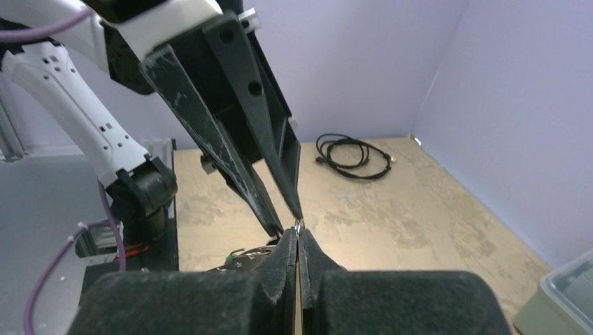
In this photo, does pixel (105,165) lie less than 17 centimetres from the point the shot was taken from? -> No.
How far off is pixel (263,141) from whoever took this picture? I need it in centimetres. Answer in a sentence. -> In this image, the depth of pixel (263,141) is roughly 17.5 centimetres.
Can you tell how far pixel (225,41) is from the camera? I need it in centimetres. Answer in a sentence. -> From the lens, pixel (225,41) is about 17.4 centimetres away.
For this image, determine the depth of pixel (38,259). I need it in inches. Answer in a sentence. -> Pixel (38,259) has a depth from the camera of 18.0 inches.
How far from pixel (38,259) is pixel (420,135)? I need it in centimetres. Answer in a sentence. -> A string stretched from pixel (420,135) to pixel (38,259) would measure 97.4 centimetres.
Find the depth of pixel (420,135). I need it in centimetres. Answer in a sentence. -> The camera is separated from pixel (420,135) by 97.7 centimetres.
